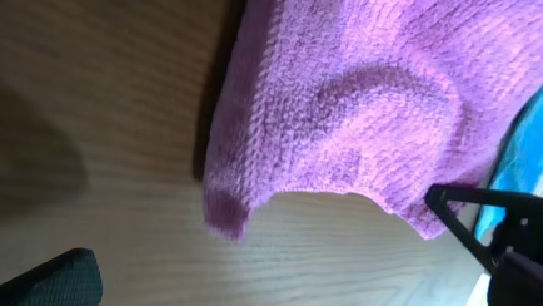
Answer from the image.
As for point <337, 213> and point <233, 13>, the farther away is point <337, 213>.
Point <144, 98> appears at a camera distance of 0.115 metres.
Point <190, 104> lies at a distance from point <249, 263> of about 0.093 metres.
In the real scene, point <144, 98> and point <124, 188> are separated by 0.028 metres, point to point.
